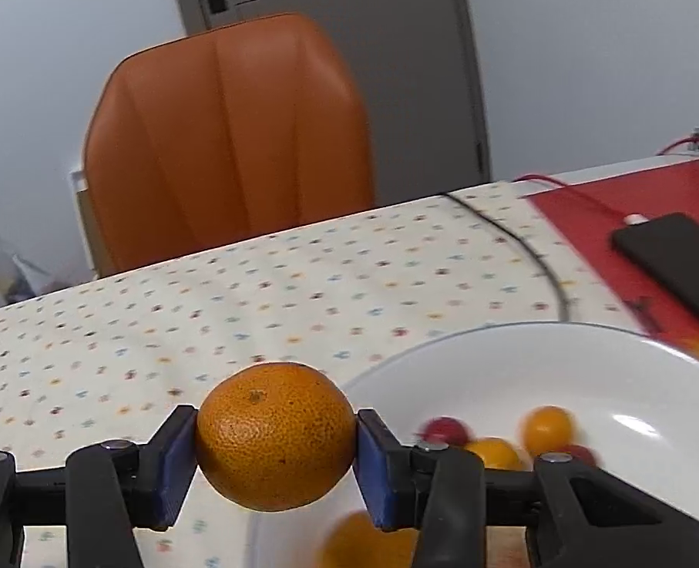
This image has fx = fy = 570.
What is the distance between the camera and the white plate near (687, 391)? No need to be exact.
Answer:
22 cm
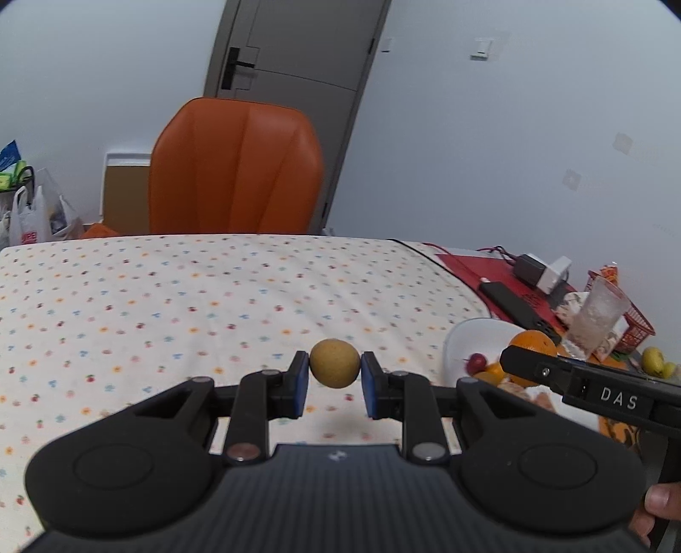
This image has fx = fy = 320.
What is the distance between the camera and the spot at (111, 142)? No need to be exact.
Answer:
125 cm
